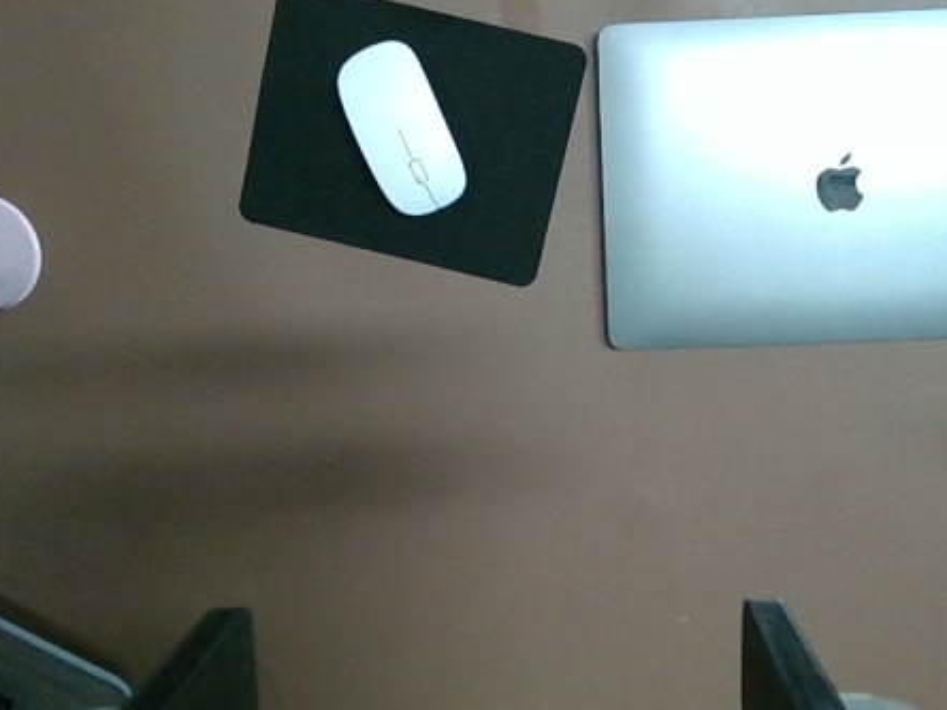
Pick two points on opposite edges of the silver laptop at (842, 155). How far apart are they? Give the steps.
Actual size ≈ 20.7 cm
Edges: (837, 15), (850, 339)
Apparent size = sqrt((850 - 837)^2 + (339 - 15)^2) = 324 px
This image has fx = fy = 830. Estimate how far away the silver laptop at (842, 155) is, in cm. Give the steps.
Distance = focal length * actual size / apparent size = 830 * 20.7 / 324 = 53.0 cm
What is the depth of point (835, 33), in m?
0.516
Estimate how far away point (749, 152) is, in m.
0.529
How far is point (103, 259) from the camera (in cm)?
56.6
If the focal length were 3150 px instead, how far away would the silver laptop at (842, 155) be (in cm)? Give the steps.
Distance = focal length * actual size / apparent size = 3150 * 20.7 / 324 = 201.2 cm
